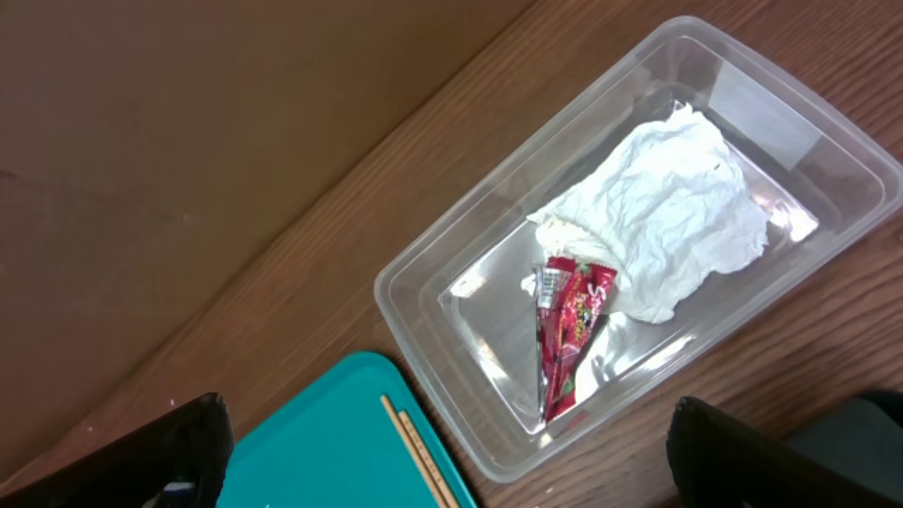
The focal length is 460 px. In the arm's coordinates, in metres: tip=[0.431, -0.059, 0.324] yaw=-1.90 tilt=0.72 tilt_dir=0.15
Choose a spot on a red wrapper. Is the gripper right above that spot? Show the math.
Red wrapper: pixel (567, 332)
Going straight down, the gripper lands at: (593, 363)
Gap right in the picture: about -0.013 m
Gap up in the picture: about 0.026 m
Picture right, in the arm's axes = (cos(yaw), sin(yaw)) = (cos(-1.90), sin(-1.90)) = (-0.323, -0.946)
Picture up, in the arm's axes = (-sin(yaw), cos(yaw)) = (0.946, -0.323)
Move = gap right * picture right + gap up * picture up = -0.013 * (-0.323, -0.946) + 0.026 * (0.946, -0.323) = (0.029, 0.004) m
New position = tip + move = (0.431, -0.059) + (0.029, 0.004) = (0.460, -0.055) m
Length of the move = sqrt(0.029^2 + 0.004^2) = 0.029 m
Lined up (within 0.02 m)? 0.029 >= 0.02, so no
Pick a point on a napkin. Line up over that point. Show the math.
Napkin: pixel (663, 218)
Going straight down, the gripper lands at: (593, 363)
Gap right in the picture: about 0.065 m
Gap up in the picture: about 0.117 m
Picture right, in the arm's axes = (cos(yaw), sin(yaw)) = (cos(-1.90), sin(-1.90)) = (-0.323, -0.946)
Picture up, in the arm's axes = (-sin(yaw), cos(yaw)) = (0.946, -0.323)
Move = gap right * picture right + gap up * picture up = 0.065 * (-0.323, -0.946) + 0.117 * (0.946, -0.323) = (0.090, -0.099) m
New position = tip + move = (0.431, -0.059) + (0.090, -0.099) = (0.521, -0.158) m
Length of the move = sqrt(0.090^2 + (-0.099)^2) = 0.134 m
Lined up before the move (within 0.02 m)? 0.134 >= 0.02, so no
